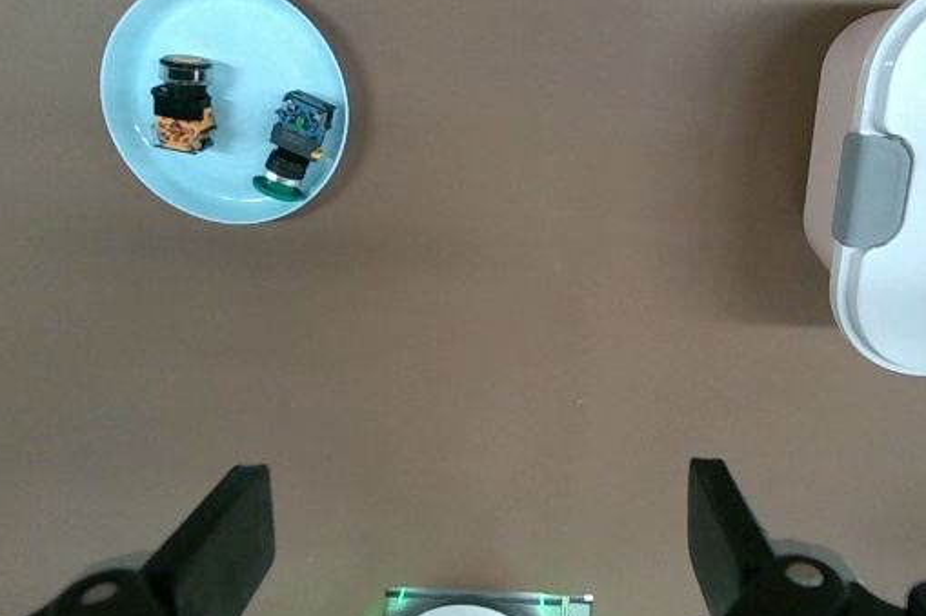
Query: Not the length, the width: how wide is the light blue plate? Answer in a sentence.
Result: Measured across, the light blue plate comes to 186 mm.
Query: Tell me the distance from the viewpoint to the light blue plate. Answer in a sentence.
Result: Judging by eye, the light blue plate is 524 mm from the camera.
